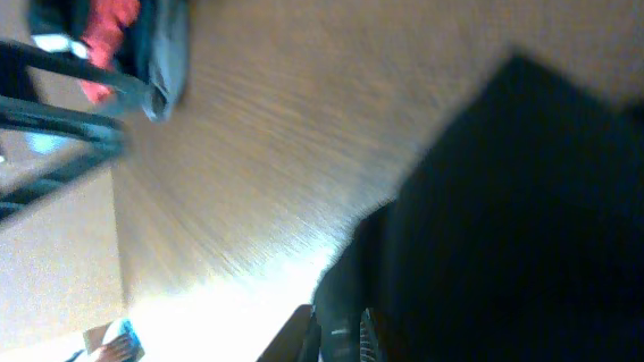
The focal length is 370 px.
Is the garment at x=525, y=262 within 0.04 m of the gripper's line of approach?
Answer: no
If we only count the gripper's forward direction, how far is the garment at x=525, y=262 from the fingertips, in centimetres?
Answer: 4.9 cm
